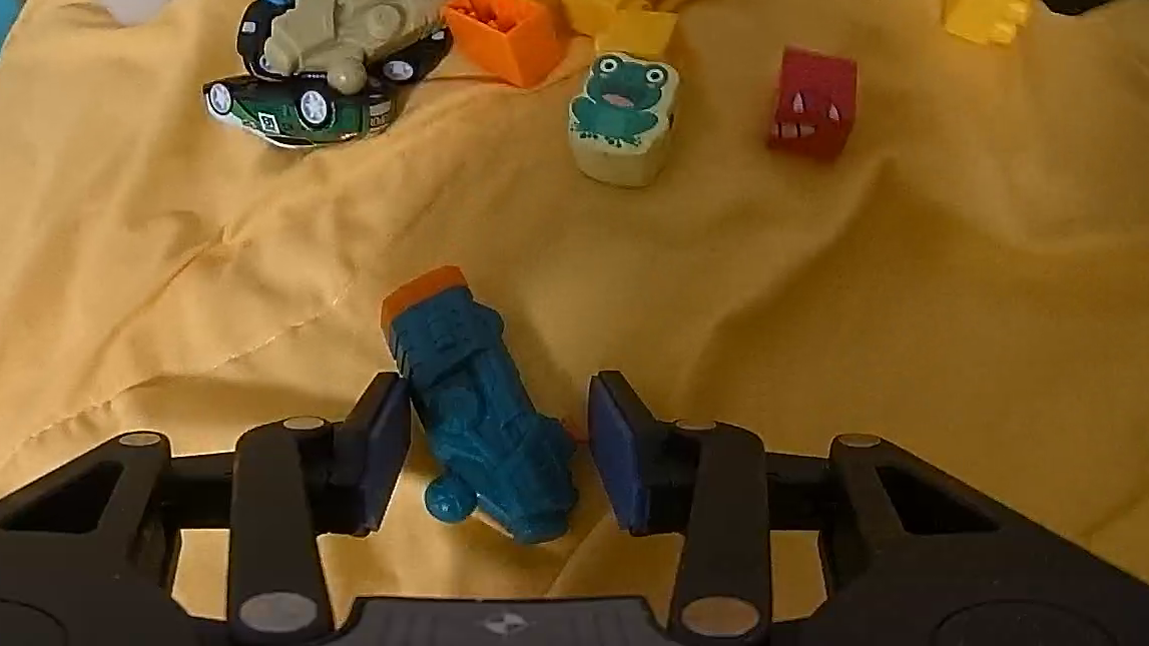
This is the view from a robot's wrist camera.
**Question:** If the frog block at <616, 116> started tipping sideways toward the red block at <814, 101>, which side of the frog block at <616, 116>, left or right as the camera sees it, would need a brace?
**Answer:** right

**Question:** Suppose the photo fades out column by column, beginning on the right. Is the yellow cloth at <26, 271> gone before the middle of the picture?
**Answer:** no

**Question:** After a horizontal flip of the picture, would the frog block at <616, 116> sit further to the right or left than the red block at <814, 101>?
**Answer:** right

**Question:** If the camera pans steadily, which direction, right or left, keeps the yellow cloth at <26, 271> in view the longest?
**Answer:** left

